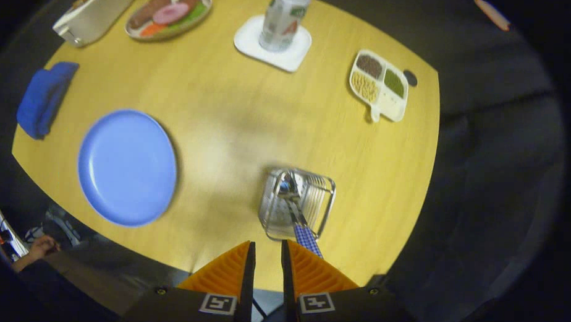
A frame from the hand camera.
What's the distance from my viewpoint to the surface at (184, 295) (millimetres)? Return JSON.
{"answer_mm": 58}

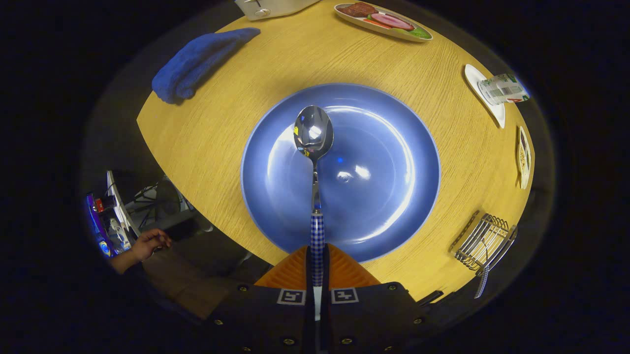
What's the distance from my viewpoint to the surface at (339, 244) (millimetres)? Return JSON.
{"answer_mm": 170}

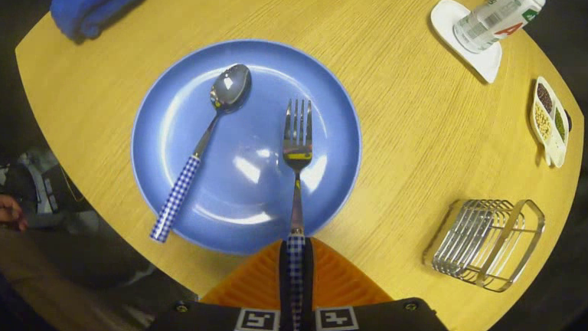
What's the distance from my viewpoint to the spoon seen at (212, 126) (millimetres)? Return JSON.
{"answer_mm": 214}

